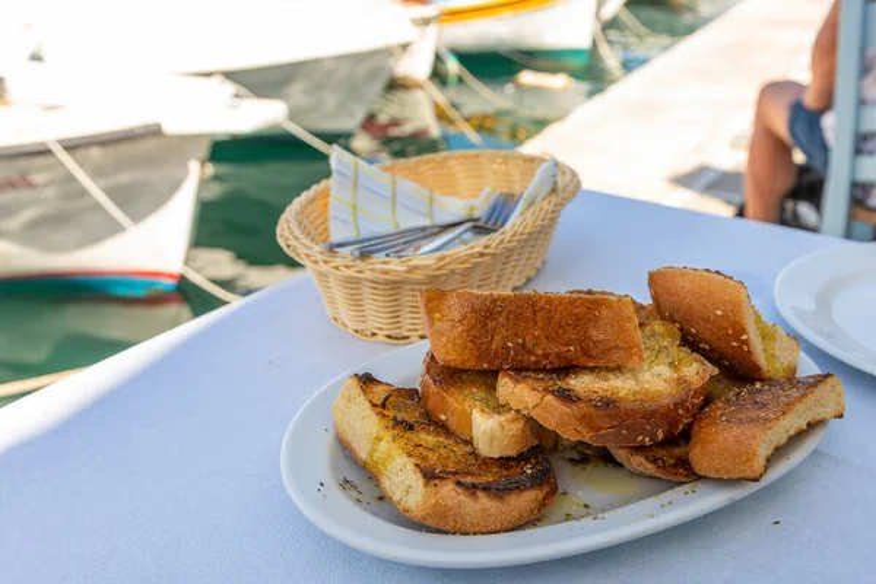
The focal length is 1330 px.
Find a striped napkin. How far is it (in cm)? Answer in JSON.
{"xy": [408, 199], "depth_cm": 98.6}
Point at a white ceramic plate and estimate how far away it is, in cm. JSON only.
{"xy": [556, 535], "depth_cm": 64.2}
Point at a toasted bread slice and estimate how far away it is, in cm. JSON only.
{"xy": [532, 329], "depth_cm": 70.9}
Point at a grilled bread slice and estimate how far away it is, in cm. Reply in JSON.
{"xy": [438, 465], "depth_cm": 67.3}
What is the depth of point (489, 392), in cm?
71.2
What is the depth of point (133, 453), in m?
0.76
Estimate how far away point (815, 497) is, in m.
0.70
